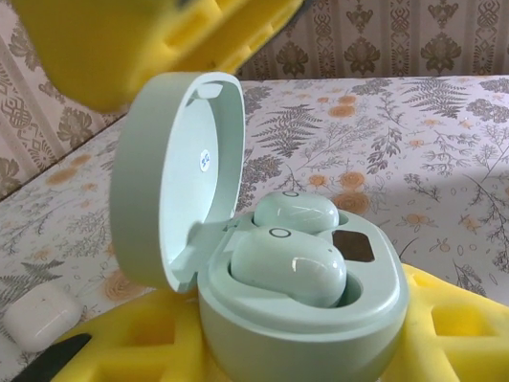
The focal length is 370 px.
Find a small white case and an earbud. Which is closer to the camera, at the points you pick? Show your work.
Small white case: pixel (45, 312), depth ~ 29.1 cm
Earbud: pixel (297, 264), depth ~ 6.0 cm
Comparison: 6.0 < 29.1
Closer to the camera: earbud
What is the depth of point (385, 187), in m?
0.397
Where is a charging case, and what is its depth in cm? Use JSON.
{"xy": [177, 167], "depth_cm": 7.6}
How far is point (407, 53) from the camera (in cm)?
67.8
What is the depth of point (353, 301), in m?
0.063
